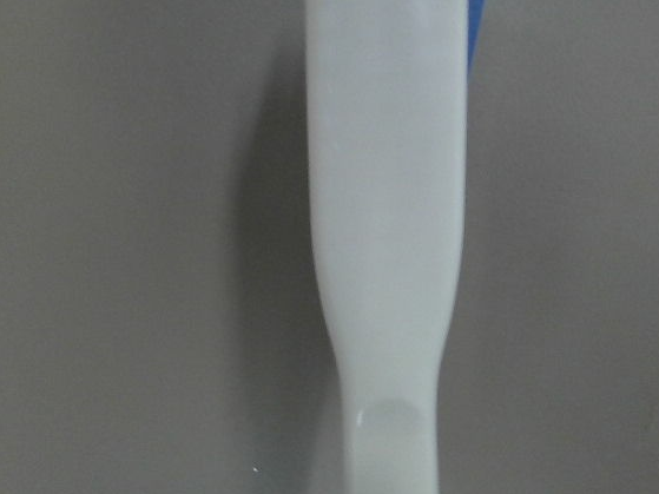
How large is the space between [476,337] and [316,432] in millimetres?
85

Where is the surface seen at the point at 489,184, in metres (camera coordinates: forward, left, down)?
(0.245, -0.072, -0.028)

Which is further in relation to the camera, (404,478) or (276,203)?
(276,203)

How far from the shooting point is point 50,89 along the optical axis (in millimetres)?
239

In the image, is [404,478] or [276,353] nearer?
[404,478]

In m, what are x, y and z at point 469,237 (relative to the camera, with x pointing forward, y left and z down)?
(0.246, -0.064, -0.004)

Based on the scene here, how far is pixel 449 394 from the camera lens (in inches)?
9.84

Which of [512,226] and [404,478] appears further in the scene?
[512,226]

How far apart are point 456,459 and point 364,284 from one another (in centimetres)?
16.0

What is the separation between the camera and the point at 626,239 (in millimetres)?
247

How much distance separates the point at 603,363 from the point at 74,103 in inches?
10.45

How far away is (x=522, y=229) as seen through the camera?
0.246 m

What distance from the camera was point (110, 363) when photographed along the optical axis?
247 mm

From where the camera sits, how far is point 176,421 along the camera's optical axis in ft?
0.818

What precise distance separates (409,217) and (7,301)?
0.203m

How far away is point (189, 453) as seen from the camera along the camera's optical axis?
0.820 ft

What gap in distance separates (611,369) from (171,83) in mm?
238

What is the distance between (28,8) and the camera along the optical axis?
23.7 centimetres

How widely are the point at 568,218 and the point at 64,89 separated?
23.2 cm

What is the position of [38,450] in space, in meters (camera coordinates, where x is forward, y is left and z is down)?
(0.249, 0.132, 0.092)

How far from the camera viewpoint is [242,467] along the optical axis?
251mm
